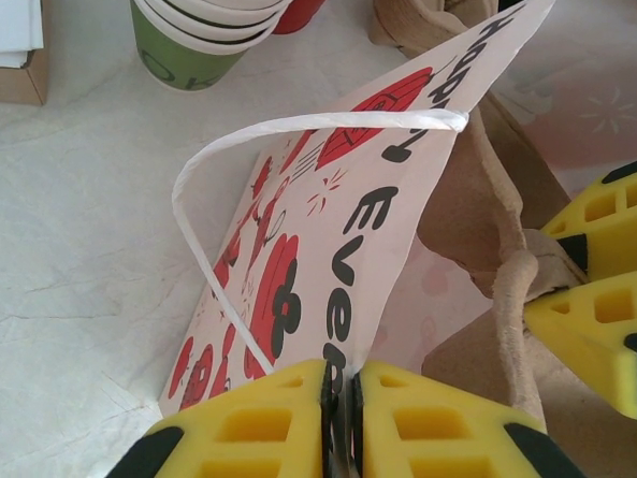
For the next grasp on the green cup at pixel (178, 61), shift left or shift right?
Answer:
left
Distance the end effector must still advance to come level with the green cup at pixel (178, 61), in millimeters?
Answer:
212
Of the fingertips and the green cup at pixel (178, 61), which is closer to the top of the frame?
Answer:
the green cup at pixel (178, 61)
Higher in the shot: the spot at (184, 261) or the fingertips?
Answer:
the spot at (184, 261)
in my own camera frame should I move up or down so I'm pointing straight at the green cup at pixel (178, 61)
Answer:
up
